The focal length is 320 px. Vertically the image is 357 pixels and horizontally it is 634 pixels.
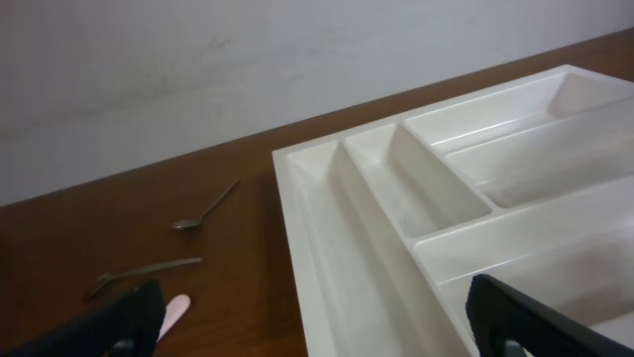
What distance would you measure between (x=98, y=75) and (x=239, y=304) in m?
0.460

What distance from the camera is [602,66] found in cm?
53.0

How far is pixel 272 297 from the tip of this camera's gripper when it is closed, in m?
0.223

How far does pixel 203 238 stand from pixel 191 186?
13.9 cm

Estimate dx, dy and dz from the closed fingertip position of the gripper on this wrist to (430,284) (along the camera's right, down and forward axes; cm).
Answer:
(7.6, 3.6, 11.9)

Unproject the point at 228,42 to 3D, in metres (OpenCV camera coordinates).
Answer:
(-0.149, -0.226, 0.529)

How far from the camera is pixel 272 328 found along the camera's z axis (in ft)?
0.899

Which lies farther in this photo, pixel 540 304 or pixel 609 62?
pixel 609 62

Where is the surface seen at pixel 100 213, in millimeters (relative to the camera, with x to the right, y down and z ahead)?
(-341, 53, 498)

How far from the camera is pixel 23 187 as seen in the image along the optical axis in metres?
0.592

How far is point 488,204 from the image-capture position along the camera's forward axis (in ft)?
0.880

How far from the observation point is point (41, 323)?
337 mm

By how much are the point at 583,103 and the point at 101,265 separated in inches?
25.84

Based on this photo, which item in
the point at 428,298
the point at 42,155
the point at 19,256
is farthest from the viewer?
the point at 42,155

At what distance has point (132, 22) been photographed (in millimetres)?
491

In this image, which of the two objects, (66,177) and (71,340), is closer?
(71,340)

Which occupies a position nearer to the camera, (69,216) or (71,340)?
(71,340)

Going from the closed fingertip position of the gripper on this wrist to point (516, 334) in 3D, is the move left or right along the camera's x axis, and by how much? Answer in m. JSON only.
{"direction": "right", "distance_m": 0.047}

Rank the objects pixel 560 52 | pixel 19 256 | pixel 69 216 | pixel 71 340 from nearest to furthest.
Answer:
1. pixel 71 340
2. pixel 19 256
3. pixel 69 216
4. pixel 560 52

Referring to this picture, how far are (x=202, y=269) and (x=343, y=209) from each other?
0.560ft

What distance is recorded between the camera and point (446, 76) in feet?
2.074

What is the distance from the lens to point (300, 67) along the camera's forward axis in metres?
0.571

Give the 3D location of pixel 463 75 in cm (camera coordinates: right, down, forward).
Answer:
(28.5, -20.4, 63.1)

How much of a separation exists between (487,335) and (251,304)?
25.1 centimetres

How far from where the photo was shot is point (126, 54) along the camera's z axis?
511 mm

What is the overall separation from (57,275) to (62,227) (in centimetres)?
12.4

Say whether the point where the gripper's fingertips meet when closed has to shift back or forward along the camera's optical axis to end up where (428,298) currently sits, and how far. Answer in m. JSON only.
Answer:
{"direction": "forward", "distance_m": 0.125}
